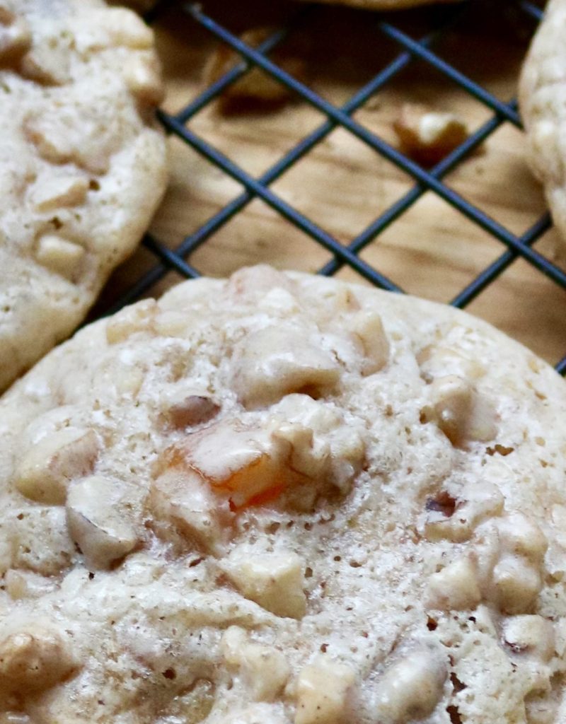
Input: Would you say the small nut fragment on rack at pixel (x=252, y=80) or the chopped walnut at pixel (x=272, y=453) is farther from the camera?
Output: the small nut fragment on rack
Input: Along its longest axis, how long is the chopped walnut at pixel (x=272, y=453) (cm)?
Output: 2.2 cm
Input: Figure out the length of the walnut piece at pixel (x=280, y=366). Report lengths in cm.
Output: 1.2 cm
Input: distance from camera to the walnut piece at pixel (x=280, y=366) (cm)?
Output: 16.5 cm
